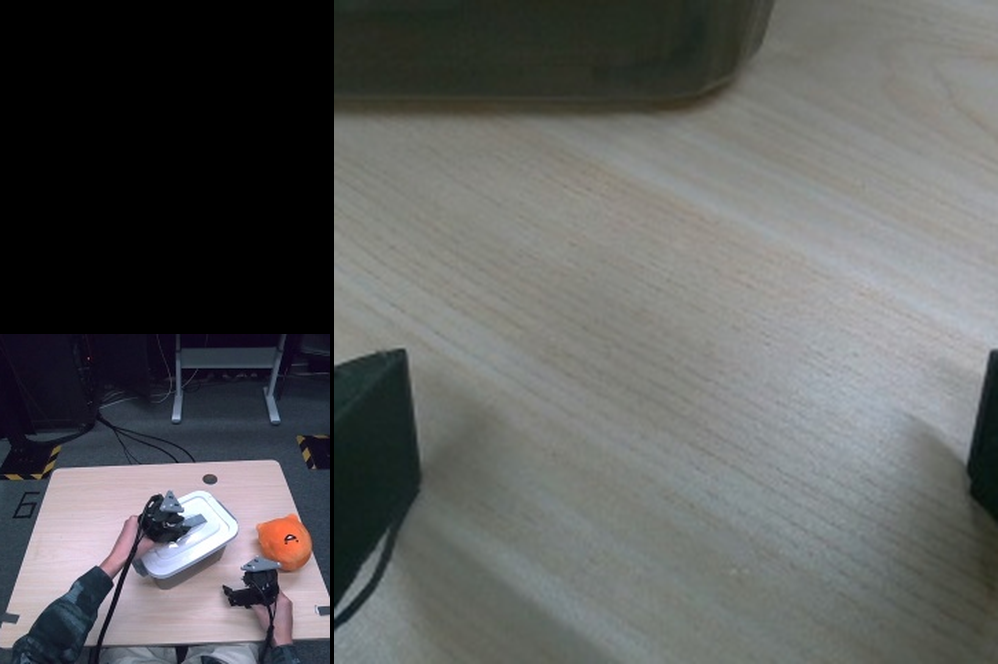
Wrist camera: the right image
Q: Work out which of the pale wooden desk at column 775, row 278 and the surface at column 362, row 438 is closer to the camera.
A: The closer one is the surface at column 362, row 438.
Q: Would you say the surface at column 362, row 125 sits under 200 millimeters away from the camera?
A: Yes
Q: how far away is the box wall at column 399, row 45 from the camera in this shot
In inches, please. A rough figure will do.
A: I'd say 5 inches.
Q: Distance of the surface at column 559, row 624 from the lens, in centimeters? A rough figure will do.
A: Close to 9 centimeters.
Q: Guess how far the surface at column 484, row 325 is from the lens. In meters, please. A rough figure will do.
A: 0.11 meters from the camera.
